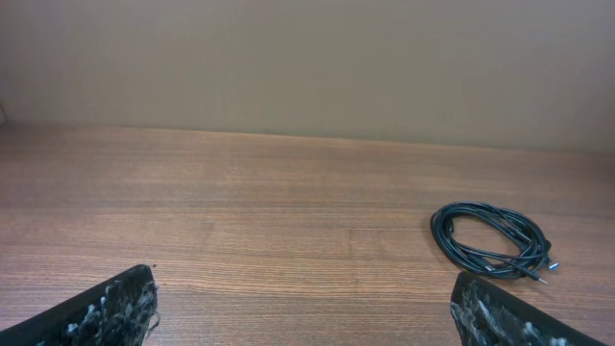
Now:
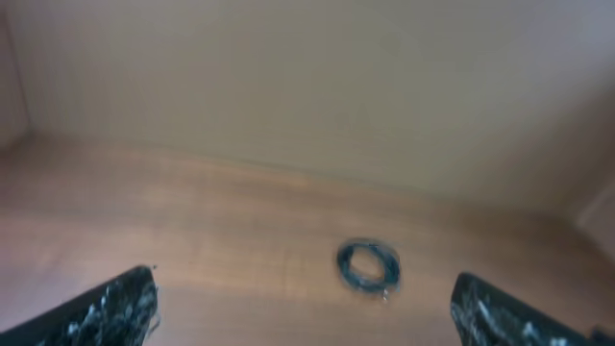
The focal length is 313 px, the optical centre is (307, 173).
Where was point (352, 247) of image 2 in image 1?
[449, 217]
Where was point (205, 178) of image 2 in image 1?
[221, 152]
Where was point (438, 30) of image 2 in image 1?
out of view
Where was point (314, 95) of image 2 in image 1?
[353, 19]
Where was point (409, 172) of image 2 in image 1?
[496, 117]
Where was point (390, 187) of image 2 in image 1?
[471, 143]
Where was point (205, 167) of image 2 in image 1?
[221, 142]
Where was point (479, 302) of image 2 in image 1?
on the gripper
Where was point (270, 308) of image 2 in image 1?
[338, 319]
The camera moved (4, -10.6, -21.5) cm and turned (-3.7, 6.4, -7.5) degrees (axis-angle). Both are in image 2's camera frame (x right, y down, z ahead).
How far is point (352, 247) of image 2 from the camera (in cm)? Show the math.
Match in image 1: (449, 217)
Lens distortion: small
Without the rotation = (449, 217) rotated by (3.7, -6.4, 7.5) degrees = (403, 210)
Parallax in x = 403 - 352 = 51 px
Pixels from centre = 403 - 307 = 96 px
Depth = (focal length · move right - pixels from centre · move ahead) / parallax = (313 · 4 - 96 · (-21.5)) / 51 = (1252 - (-2064)) / 51 = 3316 / 51 = 65.0 cm
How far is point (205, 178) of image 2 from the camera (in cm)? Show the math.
Match in image 1: (221, 152)
Lens distortion: small
Without the rotation = (221, 152) rotated by (3.7, -6.4, 7.5) degrees = (186, 116)
Parallax in y = 116 - 178 = -62 px
Pixels from centre = 116 - 173 = -57 px
Depth = (focal length · move down - pixels from centre · move ahead) / parallax = (313 · (-10.6) - (-57) · (-21.5)) / (-62) = (-3317.8 - 1225.5) / (-62) = -4543.3 / (-62) = 73.3 cm
